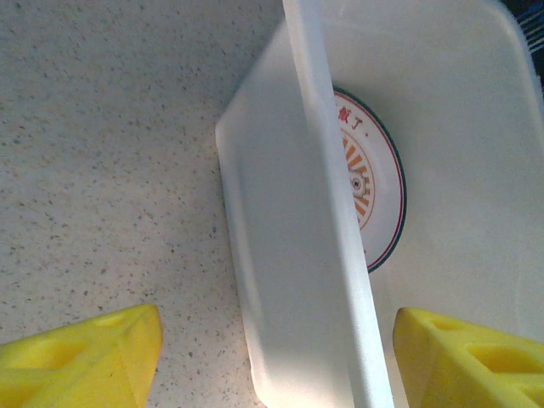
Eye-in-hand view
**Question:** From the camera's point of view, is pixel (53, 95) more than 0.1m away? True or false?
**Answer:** true

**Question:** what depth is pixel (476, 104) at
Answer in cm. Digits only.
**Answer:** 28.9

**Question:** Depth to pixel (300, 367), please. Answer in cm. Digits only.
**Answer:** 19.0

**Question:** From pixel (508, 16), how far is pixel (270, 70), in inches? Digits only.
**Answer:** 8.2

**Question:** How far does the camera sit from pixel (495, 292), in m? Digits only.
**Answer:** 0.290

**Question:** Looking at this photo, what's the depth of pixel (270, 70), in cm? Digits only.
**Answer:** 19.8

